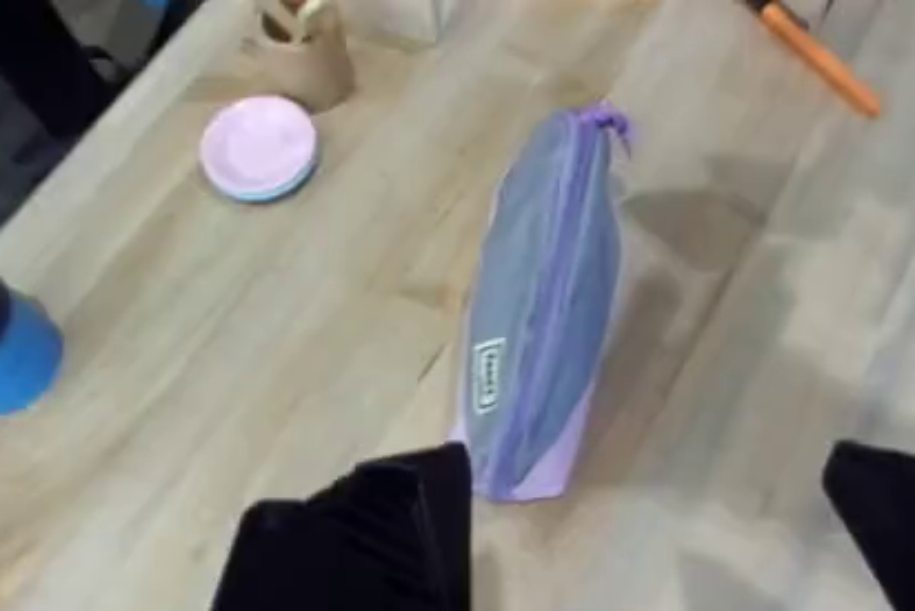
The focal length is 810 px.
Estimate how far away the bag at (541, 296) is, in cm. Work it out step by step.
Actual size ≈ 21.8 cm
Edges: (502, 498), (579, 110)
Size in pixels = √((579 − 502)² + (498 − 110)²) = 396 px
Depth = focal length × actual size / size in pixels = 810 × 21.8 / 396 = 44.6 cm
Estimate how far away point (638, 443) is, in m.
0.474
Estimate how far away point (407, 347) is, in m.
0.507
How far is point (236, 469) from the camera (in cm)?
48.7
